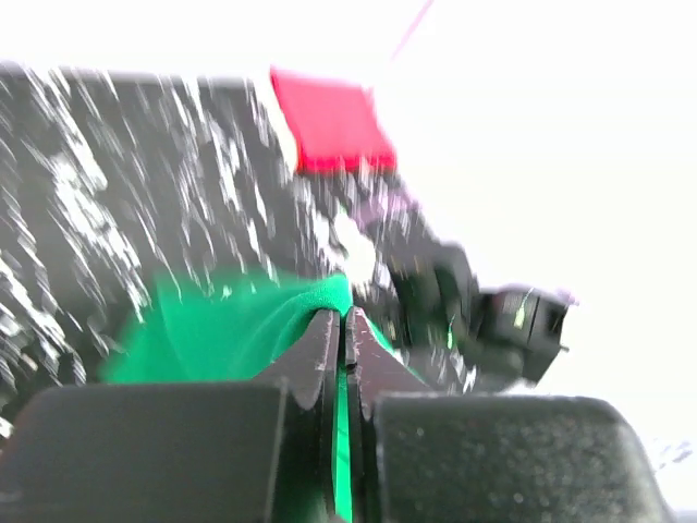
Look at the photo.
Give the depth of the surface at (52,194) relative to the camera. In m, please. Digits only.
0.54
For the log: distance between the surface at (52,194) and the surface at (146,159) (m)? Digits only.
0.13
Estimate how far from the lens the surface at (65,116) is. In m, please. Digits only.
0.60
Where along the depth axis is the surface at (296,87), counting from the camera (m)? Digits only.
0.81
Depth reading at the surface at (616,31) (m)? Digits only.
0.61
